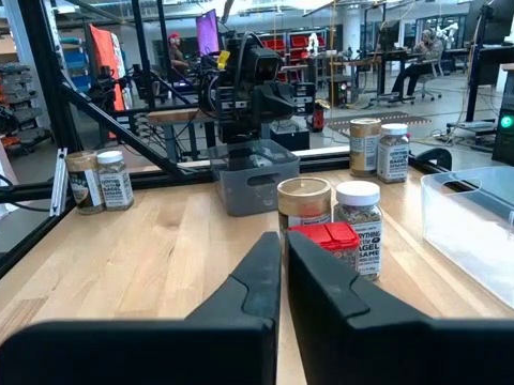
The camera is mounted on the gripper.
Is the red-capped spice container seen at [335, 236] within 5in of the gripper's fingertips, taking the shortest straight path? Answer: No.
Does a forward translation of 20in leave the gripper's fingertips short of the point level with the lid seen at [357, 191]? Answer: No.
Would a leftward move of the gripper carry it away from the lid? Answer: Yes.
